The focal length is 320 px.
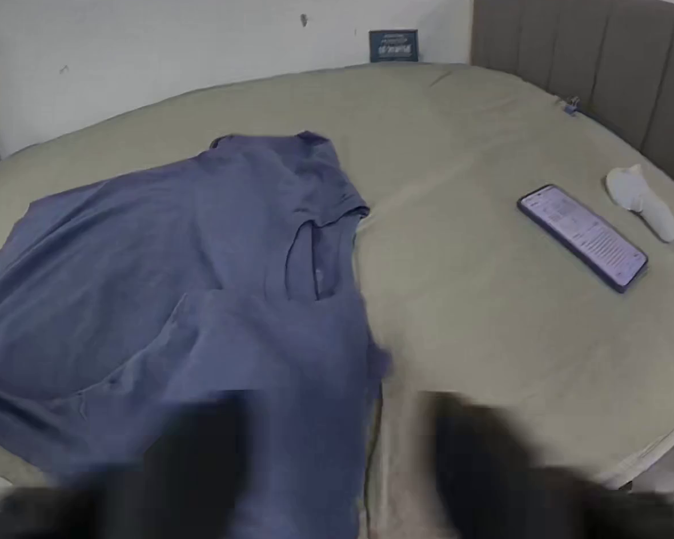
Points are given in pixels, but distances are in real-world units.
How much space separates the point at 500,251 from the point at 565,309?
0.087 metres

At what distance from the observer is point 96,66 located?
845mm

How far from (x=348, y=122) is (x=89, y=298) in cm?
48.0

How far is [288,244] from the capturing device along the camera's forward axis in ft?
1.018

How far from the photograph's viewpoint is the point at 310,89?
74.2 centimetres

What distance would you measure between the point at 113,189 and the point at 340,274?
1.381 ft

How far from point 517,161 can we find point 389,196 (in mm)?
208

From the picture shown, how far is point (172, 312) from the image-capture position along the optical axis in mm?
269

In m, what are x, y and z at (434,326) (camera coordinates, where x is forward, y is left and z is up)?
(0.251, -0.078, -0.047)

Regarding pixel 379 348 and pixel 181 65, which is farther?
pixel 181 65

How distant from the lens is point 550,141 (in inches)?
16.63

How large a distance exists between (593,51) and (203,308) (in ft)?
2.485

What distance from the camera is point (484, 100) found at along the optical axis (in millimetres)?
560

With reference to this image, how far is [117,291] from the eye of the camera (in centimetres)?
29.8

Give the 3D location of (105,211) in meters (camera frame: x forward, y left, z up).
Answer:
(0.399, 0.345, 0.082)

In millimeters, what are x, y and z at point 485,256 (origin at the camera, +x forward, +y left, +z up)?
(293, -143, 11)

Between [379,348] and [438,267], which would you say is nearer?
[379,348]

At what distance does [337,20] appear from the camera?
0.887 m

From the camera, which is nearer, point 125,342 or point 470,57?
point 125,342

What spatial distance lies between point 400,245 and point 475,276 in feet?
0.259

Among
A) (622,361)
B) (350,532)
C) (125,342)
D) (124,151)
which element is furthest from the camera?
(124,151)

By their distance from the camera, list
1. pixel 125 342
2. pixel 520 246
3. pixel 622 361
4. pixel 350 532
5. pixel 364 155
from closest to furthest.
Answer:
pixel 350 532 < pixel 622 361 < pixel 125 342 < pixel 520 246 < pixel 364 155

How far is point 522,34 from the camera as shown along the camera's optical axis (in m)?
0.592
